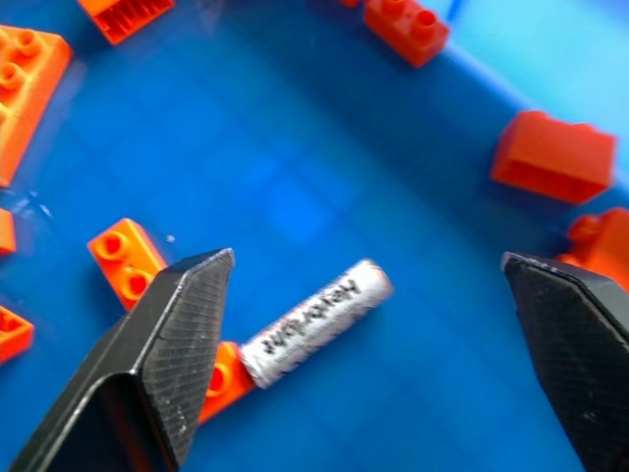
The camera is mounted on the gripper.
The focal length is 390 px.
Looking at point 436,302 and point 504,74, the camera sits closer to point 436,302.
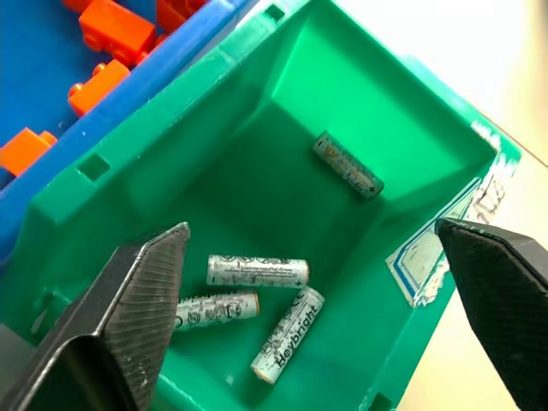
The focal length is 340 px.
Looking at point 306,25 and point 405,204, the camera sits closer to point 306,25.
